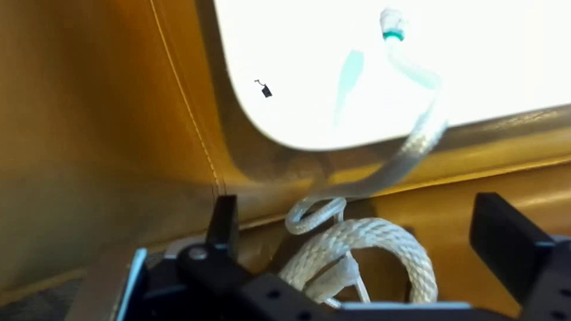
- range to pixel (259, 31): 29cm.
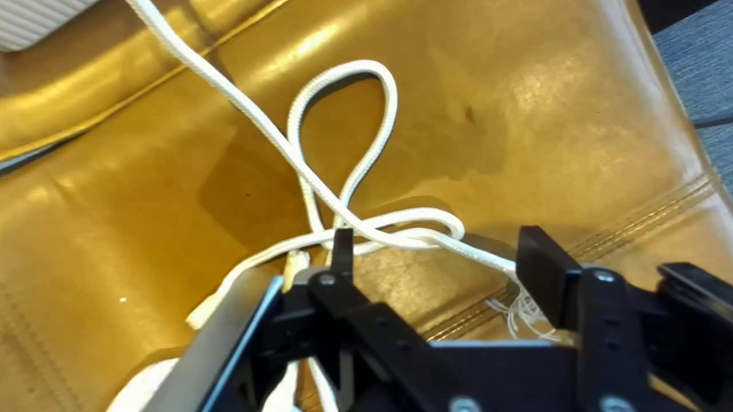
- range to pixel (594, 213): 25cm.
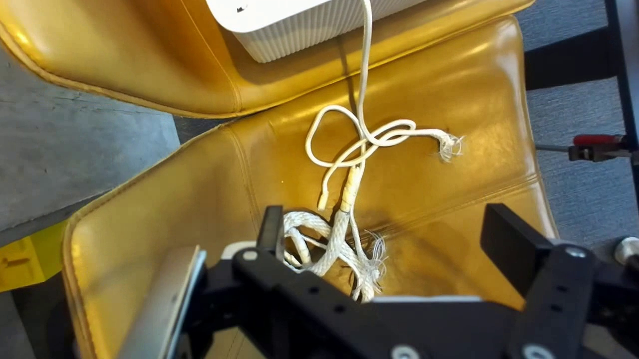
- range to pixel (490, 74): 48cm.
